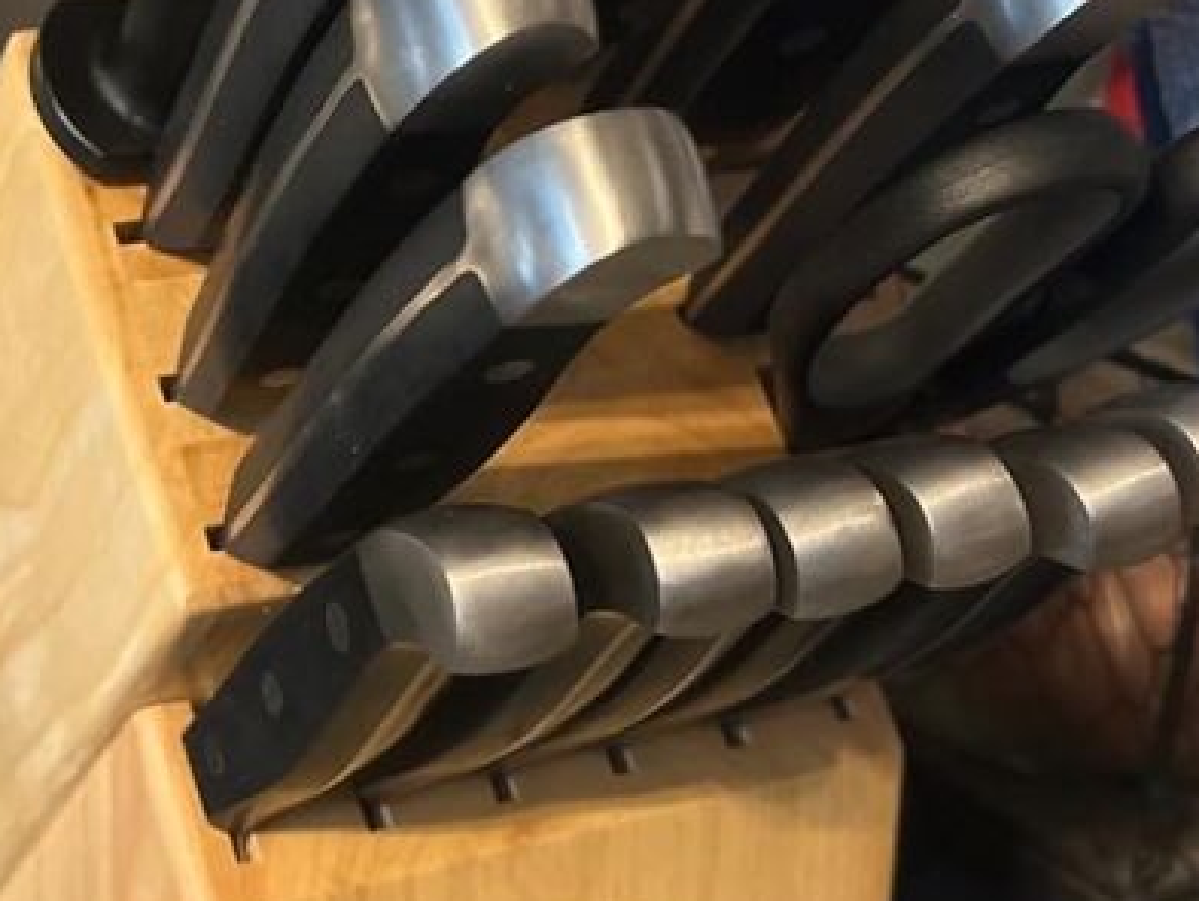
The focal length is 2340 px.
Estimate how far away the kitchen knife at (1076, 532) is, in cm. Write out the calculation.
Edges: (907, 647), (1180, 507)
Actual span across the view ≈ 5.1 cm
Apparent span = √((1180 - 907)² + (647 - 507)²) = 307 px
Depth = focal length · actual span / apparent span = 2340 · 5.1 / 307 = 38.9 cm
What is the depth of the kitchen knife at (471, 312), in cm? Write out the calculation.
Edges: (221, 551), (686, 131)
Actual span across the view ≈ 8.7 cm
Apparent span = √((686 - 221)² + (551 - 131)²) = 627 px
Depth = focal length · actual span / apparent span = 2340 · 8.7 / 627 = 32.5 cm
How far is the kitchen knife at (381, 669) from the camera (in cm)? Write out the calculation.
Edges: (189, 771), (560, 544)
Actual span across the view ≈ 6.6 cm
Apparent span = √((560 - 189)² + (771 - 544)²) = 435 px
Depth = focal length · actual span / apparent span = 2340 · 6.6 / 435 = 35.5 cm
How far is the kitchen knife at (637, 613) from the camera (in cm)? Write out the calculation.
Edges: (379, 795), (722, 486)
Actual span across the view ≈ 7.0 cm
Apparent span = √((722 - 379)² + (795 - 486)²) = 462 px
Depth = focal length · actual span / apparent span = 2340 · 7.0 / 462 = 35.5 cm
